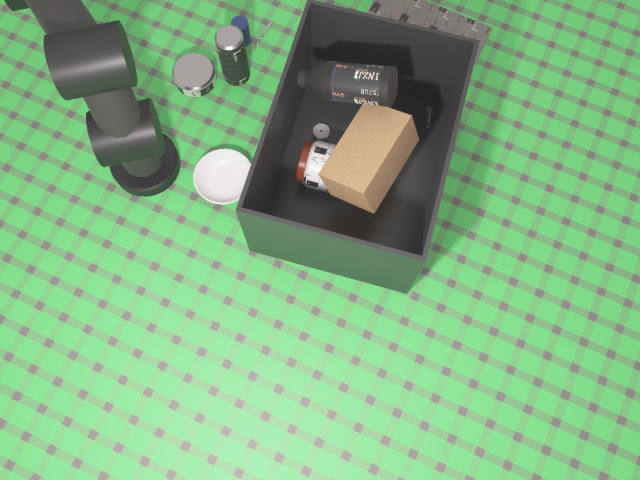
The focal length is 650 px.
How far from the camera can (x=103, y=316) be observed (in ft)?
3.852

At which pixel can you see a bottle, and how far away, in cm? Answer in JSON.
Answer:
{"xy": [352, 83], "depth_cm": 106.7}

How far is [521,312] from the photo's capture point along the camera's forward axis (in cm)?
117.9

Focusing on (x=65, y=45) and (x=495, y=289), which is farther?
(x=495, y=289)

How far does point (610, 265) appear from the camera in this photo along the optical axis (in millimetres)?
1206

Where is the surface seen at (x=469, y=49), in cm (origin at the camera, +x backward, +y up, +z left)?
(-111.2, 32.4, -25.5)

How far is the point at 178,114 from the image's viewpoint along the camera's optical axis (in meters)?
1.295

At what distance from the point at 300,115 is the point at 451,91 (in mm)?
295

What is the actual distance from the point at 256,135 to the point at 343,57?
0.225 meters

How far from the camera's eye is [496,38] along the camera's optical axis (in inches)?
53.13

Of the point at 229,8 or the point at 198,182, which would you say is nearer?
the point at 198,182

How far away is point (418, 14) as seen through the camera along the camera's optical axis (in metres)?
1.352

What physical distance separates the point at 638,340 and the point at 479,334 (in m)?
0.283

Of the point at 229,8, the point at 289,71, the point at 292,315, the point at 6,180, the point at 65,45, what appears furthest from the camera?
the point at 229,8

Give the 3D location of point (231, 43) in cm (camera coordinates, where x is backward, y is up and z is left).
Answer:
(-118.9, 35.8, 16.1)

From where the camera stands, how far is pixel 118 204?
1.238 metres

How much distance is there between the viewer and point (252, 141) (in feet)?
4.193

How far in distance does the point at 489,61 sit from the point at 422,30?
29.2 cm
